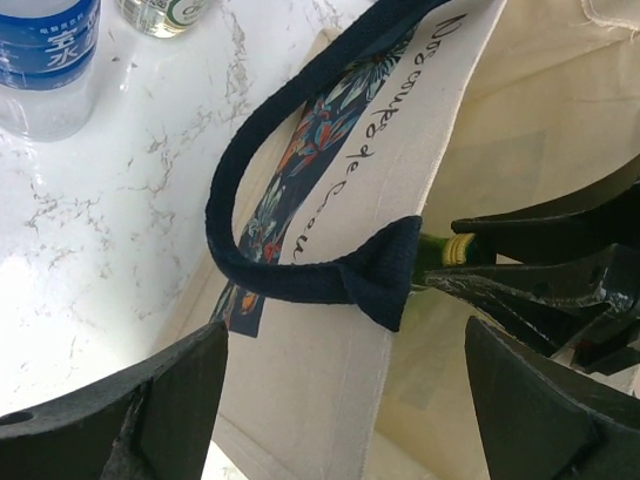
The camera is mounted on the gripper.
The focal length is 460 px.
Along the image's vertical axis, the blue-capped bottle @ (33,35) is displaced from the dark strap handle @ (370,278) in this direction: up.
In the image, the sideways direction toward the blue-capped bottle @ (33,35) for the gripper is left.
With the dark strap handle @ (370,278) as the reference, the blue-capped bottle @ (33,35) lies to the left in the picture.
